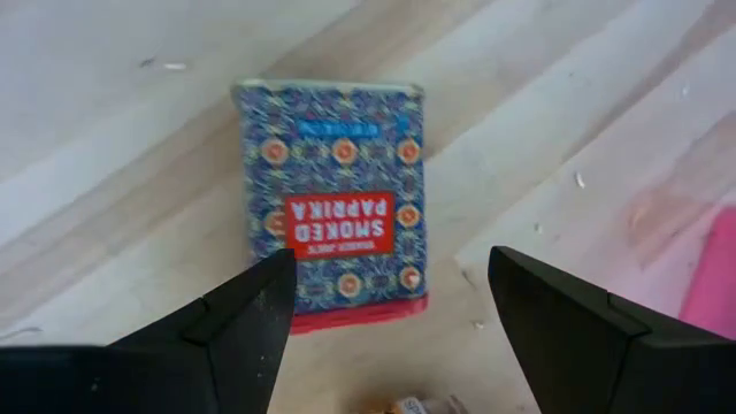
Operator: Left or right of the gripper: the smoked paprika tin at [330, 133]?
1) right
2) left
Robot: 2
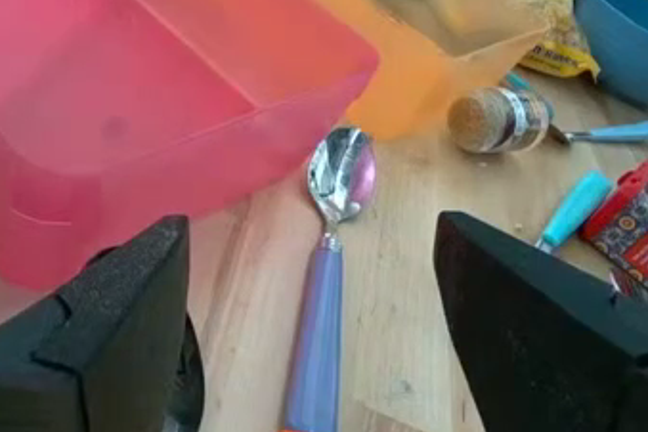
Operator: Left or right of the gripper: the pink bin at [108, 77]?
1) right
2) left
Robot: 2
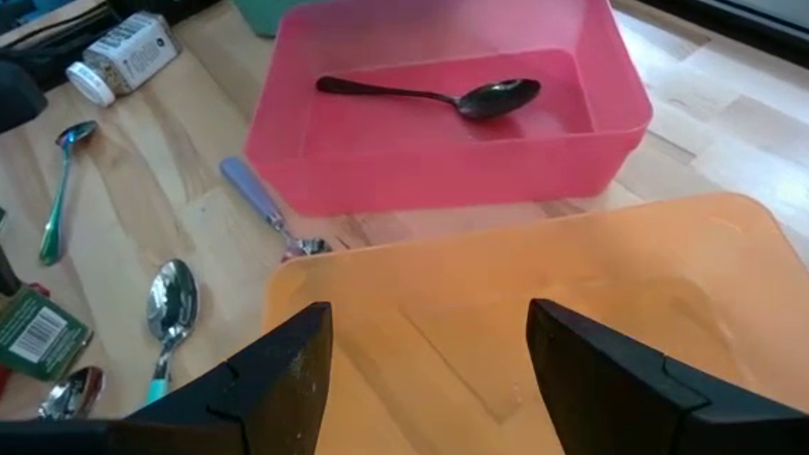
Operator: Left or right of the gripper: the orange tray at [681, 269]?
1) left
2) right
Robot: 2
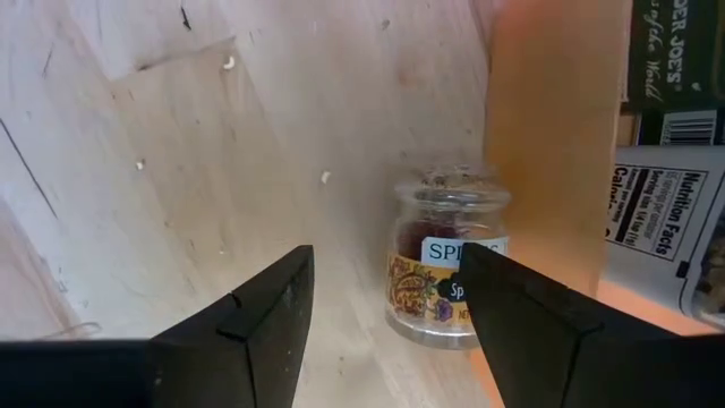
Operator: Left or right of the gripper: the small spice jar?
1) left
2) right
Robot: 2
